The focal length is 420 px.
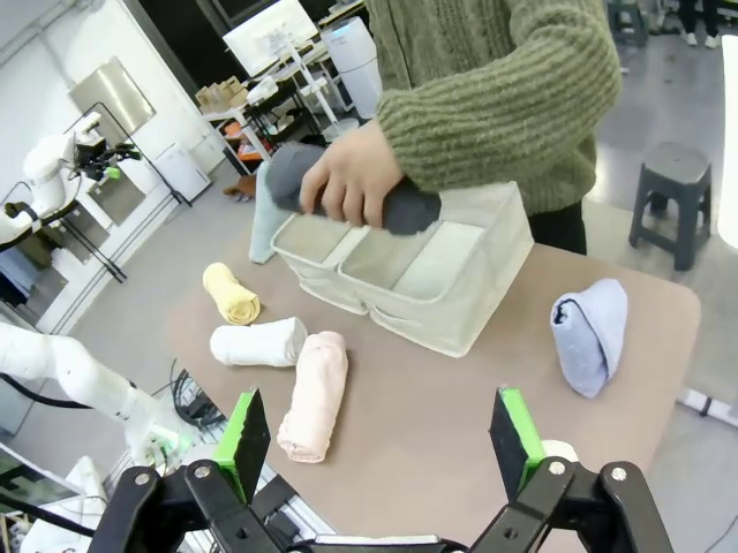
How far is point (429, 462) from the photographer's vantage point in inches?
22.38

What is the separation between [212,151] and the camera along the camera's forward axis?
4.238 meters

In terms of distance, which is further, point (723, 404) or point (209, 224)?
point (209, 224)

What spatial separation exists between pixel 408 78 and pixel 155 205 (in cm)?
403.2

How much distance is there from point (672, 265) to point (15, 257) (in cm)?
487.4

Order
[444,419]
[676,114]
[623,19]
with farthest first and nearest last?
[623,19] > [676,114] > [444,419]

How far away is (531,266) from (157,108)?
4.274 meters

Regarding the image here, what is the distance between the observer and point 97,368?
31.83 inches

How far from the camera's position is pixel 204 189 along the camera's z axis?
13.394 ft

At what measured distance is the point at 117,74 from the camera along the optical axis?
324.3 cm

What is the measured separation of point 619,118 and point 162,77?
4.149 meters

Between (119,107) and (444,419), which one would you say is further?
(119,107)

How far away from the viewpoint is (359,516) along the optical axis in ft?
1.823

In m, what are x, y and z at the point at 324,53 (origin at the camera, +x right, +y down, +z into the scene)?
(-0.397, -2.026, 3.236)

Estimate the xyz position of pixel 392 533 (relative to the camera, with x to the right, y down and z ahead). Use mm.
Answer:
(31, 347, 517)

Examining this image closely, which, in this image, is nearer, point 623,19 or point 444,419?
point 444,419

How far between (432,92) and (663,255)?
1.711 metres

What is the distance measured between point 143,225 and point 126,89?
4.743ft

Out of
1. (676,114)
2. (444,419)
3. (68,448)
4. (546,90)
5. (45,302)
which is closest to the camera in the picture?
(546,90)

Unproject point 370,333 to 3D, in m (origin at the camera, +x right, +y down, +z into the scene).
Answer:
(0.001, 0.086, 0.770)

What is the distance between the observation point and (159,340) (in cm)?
267.7

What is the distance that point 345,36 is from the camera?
9.171 ft

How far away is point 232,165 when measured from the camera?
4.141 meters
